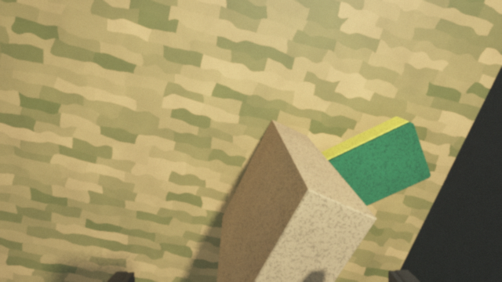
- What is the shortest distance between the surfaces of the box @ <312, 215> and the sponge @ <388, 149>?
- 2 centimeters.
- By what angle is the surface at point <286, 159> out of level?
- 90°.
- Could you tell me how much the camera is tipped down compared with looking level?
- 73°.
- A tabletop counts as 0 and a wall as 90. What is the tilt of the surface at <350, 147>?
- 88°.
